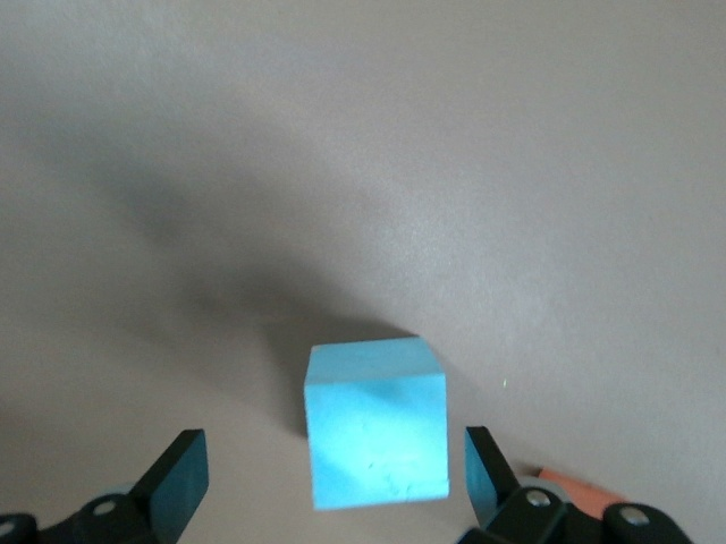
How far are the fingers' ends from the light blue cube?
A. 3.2cm
B. 1.5cm
C. 0.7cm
Answer:
A. 3.2cm
